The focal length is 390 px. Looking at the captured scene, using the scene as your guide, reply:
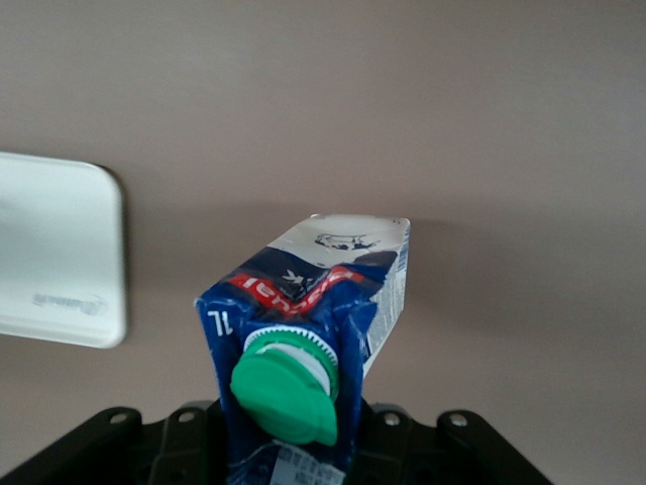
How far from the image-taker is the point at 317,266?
0.169 metres

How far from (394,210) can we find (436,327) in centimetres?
14.1

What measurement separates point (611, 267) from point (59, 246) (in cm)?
59.6

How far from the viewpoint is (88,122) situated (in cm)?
40.1

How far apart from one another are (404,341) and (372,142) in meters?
0.219

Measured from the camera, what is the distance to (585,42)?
34.3cm

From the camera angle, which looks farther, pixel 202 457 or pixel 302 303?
pixel 302 303

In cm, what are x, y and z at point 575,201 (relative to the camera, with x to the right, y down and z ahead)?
(24.6, -4.2, 38.1)

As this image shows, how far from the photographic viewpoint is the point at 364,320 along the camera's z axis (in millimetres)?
120

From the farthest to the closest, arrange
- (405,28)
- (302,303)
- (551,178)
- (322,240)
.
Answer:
(551,178), (405,28), (322,240), (302,303)

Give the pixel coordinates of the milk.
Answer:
[308,333]

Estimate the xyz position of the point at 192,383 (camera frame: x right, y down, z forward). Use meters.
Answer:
(-0.165, 0.172, 0.480)

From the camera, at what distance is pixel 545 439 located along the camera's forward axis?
458 millimetres

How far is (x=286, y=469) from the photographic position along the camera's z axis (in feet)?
0.376

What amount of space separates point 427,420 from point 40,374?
1.607 feet

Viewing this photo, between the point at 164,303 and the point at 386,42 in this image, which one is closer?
the point at 386,42

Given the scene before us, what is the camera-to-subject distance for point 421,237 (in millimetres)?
404

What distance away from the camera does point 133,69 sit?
382mm
